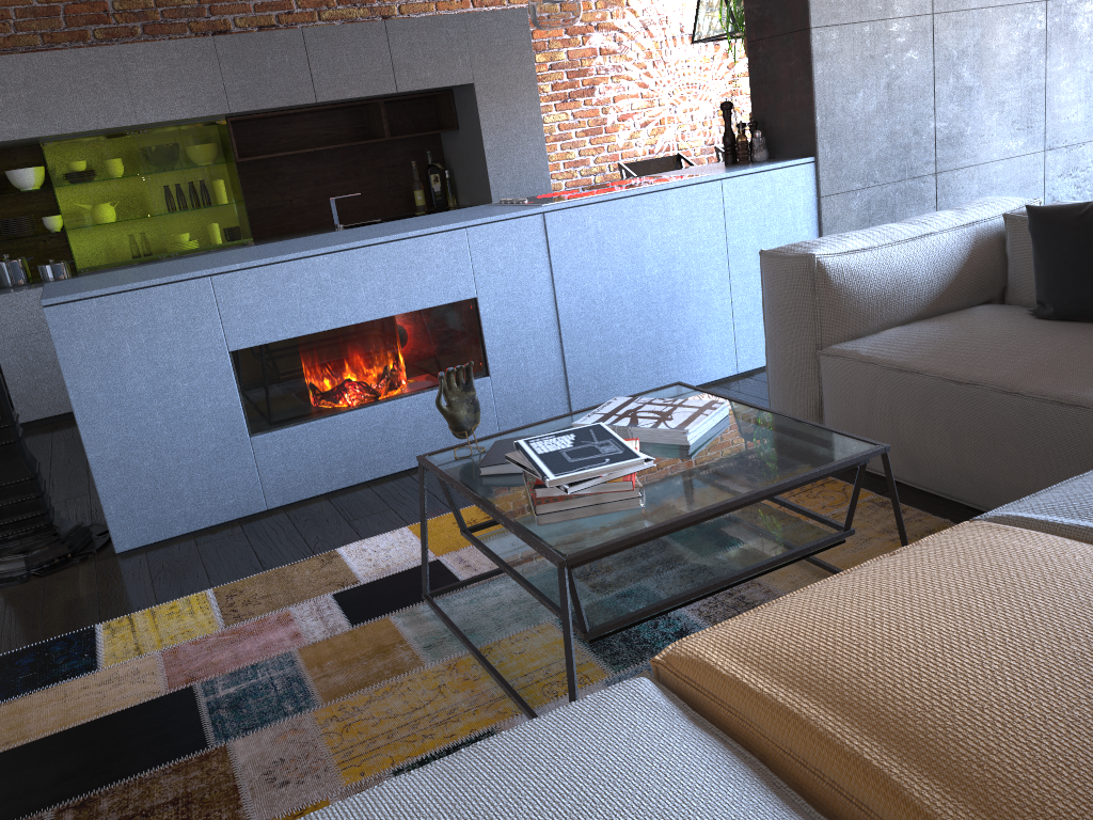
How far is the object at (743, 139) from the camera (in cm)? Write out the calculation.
Endpoints: (741, 120), (744, 163)
Real size ≈ 18.7 cm
Size in the image = √((744 - 741)² + (163 - 120)²) = 43 px
Focal length ≈ 950 px
Depth = focal length × real size / size in the image = 950 × 18.7 / 43 = 413.1 cm
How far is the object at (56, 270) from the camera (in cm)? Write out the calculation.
Endpoints: (38, 272), (74, 268)
Real size ≈ 19.5 cm
Size in the image = √((74 - 38)² + (272 - 268)²) = 36 px
Depth = focal length × real size / size in the image = 950 × 19.5 / 36 = 514.6 cm
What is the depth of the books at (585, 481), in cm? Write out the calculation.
Endpoints: (505, 458), (653, 464)
Real size ≈ 29.5 cm
Size in the image = √((653 - 505)² + (464 - 458)²) = 148 px
Depth = focal length × real size / size in the image = 950 × 29.5 / 148 = 189.4 cm
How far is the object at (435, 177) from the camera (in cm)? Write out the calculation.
Endpoints: (428, 150), (439, 212)
Real size ≈ 41.1 cm
Size in the image = √((439 - 428)² + (212 - 150)²) = 63 px
Depth = focal length × real size / size in the image = 950 × 41.1 / 63 = 619.8 cm
